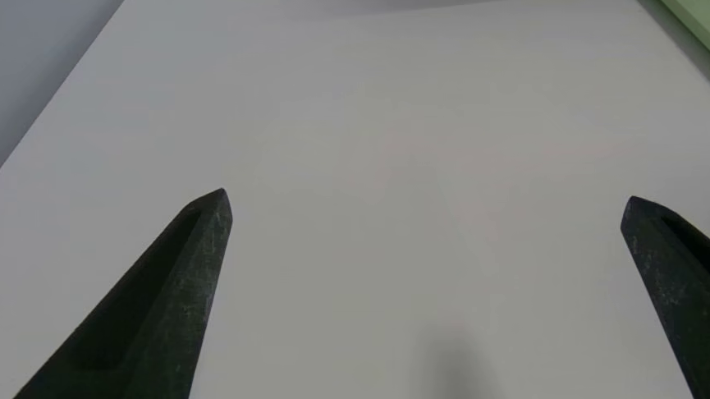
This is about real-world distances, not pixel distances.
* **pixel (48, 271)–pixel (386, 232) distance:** 16 cm
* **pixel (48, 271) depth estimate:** 25 cm
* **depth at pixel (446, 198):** 25 cm
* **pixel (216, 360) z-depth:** 20 cm
